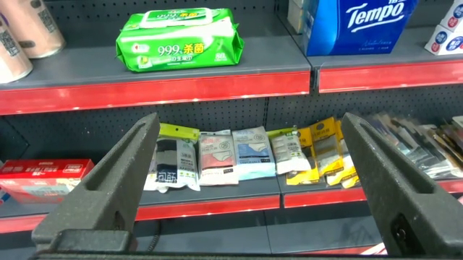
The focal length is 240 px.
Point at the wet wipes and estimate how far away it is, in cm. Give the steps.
Location: (181, 37)
Opposite edges: (116, 43), (239, 34)
Span in pixels = sqrt((239 - 116)^2 + (43 - 34)^2) = 123 px
Physical span: about 18.8 cm
Distance from the camera = focal length * physical span / span in pixels = 240 * 18.8 / 123 = 36.7 cm
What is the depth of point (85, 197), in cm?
7.6
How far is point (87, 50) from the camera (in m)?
0.472
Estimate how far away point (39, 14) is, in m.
0.429
